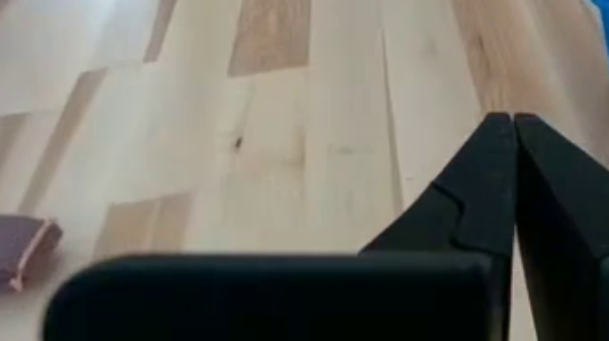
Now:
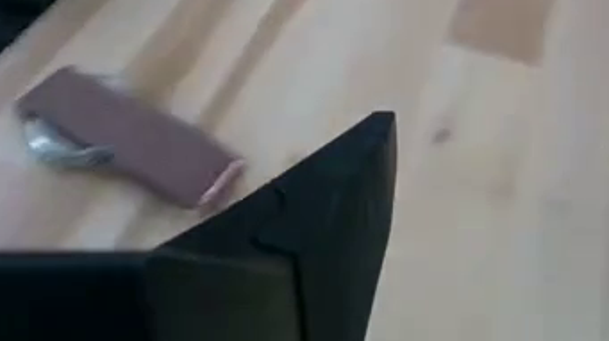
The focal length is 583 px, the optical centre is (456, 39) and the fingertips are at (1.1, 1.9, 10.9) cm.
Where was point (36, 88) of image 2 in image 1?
out of view
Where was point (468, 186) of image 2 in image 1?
[267, 170]
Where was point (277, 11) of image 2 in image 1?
[71, 110]
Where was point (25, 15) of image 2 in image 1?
out of view
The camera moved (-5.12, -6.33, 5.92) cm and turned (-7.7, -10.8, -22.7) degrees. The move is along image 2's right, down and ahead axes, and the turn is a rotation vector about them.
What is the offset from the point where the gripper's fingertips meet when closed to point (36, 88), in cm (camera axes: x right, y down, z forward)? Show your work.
Match in image 1: out of view, so can't triangulate
Depth ≈ 22.7 cm
Right of the camera ≈ -16.6 cm
Down from the camera ≈ 1.9 cm
Offset = (right, down, depth) − fingertips = (-16.6, 1.9, 22.7) − (1.1, 1.9, 10.9) = (-17.7, 0.0, 11.8) cm
Between the fingers? no
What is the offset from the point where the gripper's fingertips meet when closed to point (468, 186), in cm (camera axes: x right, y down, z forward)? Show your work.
Match in image 1: (267, 170)
Lens distortion: small
With the camera's turn undone = (267, 170) rotated by (7.7, 10.8, 22.7) degrees = (363, 30)
Shift in y = 30 − 186 = -156 px
Pixels from centre = 30 − 39 = -9 px
Depth = (focal length × move down − pixels from centre × move ahead) / shift = (583 × (-6.33) − (-9) × 5.92) / (-156) = (-3690.39 − (-53.28)) / (-156) = -3637.11 / (-156) = 23.3 cm
Right of the camera = (x − centre x) × depth / focal length = (468 − 456) × 23.3 / 583 = 0.5 cm
Down from the camera = (y − centre y) × depth / focal length = (186 − 39) × 23.3 / 583 = 5.9 cm
Offset = (right, down, depth) − fingertips = (0.5, 5.9, 23.3) − (1.1, 1.9, 10.9) = (-0.6, 4.0, 12.4) cm
Between the fingers? no
